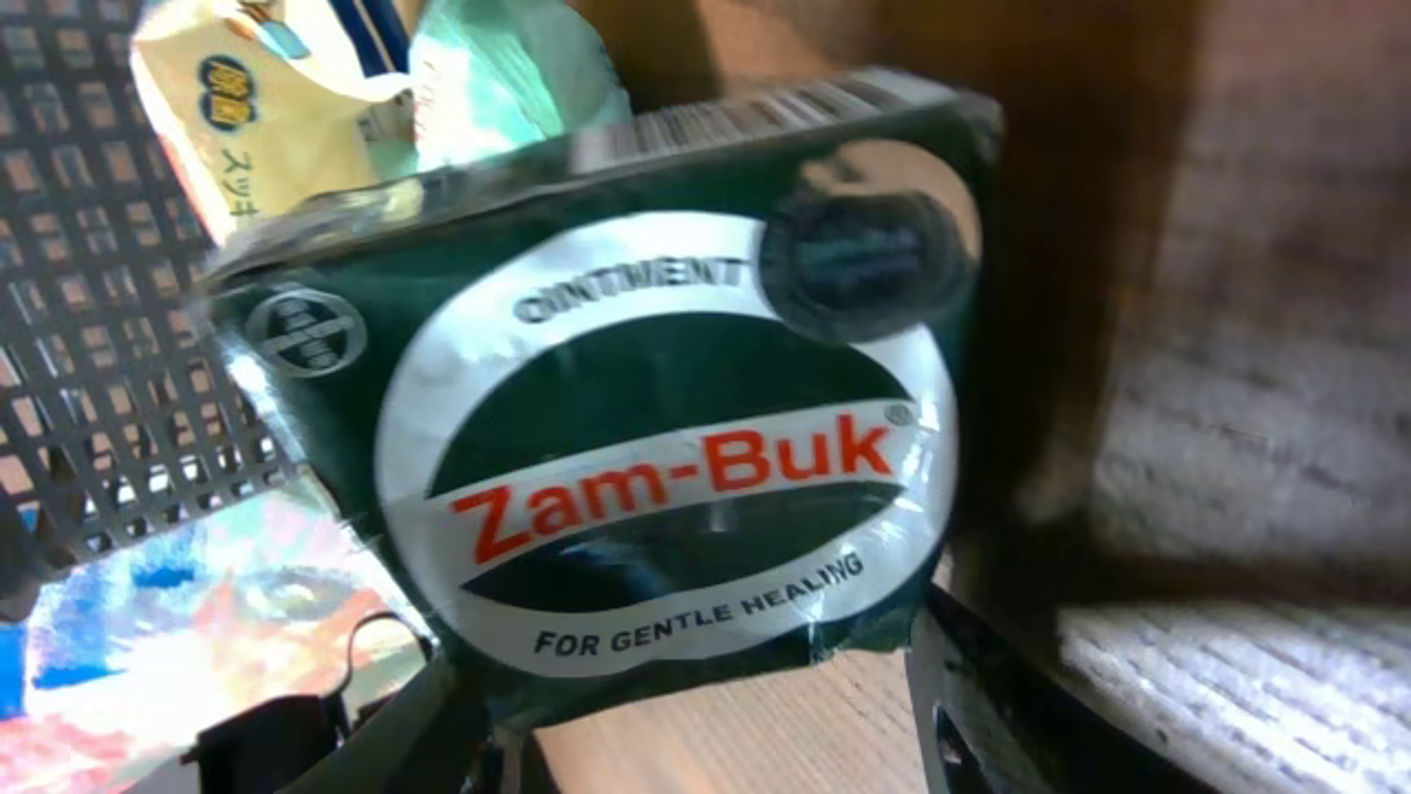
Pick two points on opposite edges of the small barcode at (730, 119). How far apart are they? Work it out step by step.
Physical span ~ 3.3 cm
Edge pixels: (574, 150), (932, 81)
Span in pixels = sqrt((932 - 574)**2 + (150 - 81)**2) = 365 px
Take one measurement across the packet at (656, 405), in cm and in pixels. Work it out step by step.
Physical span ~ 5.9 cm
Edge pixels: (320, 479), (962, 339)
Span in pixels = sqrt((962 - 320)**2 + (479 - 339)**2) = 657 px
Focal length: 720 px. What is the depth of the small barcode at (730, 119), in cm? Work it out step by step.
Depth = focal length * physical span / span in pixels = 720 * 3.3 / 365 = 6.5 cm
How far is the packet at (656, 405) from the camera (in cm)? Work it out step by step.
Depth = focal length * physical span / span in pixels = 720 * 5.9 / 657 = 6.5 cm
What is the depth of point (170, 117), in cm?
15.8
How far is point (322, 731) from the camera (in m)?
0.46
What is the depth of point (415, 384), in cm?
6.1
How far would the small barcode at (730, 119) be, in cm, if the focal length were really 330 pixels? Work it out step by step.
Depth = focal length * physical span / span in pixels = 330 * 3.3 / 365 = 3.0 cm
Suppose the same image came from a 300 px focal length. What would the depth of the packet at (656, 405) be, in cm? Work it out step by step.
Depth = focal length * physical span / span in pixels = 300 * 5.9 / 657 = 2.7 cm
